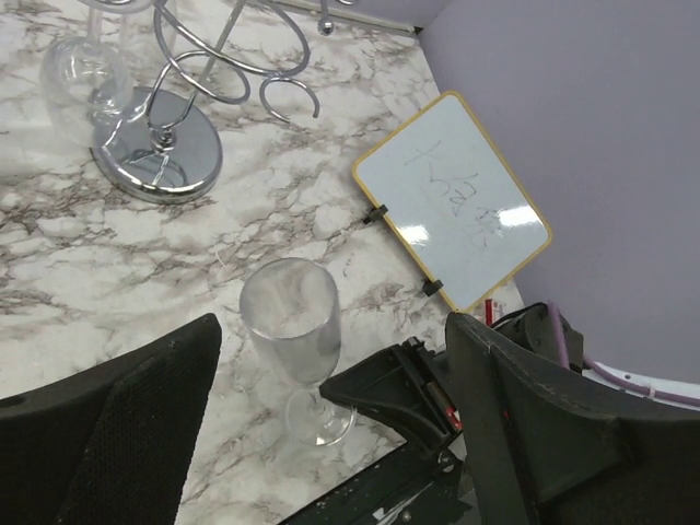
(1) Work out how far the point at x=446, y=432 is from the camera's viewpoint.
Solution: Around 374 millimetres
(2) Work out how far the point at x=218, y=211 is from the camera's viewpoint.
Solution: Around 531 millimetres
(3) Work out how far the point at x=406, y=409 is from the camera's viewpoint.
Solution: Around 384 millimetres
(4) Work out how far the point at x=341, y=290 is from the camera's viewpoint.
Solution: Around 603 millimetres
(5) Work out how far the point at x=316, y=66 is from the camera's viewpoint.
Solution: Around 710 millimetres
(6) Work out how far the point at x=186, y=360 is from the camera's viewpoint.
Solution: Around 115 millimetres
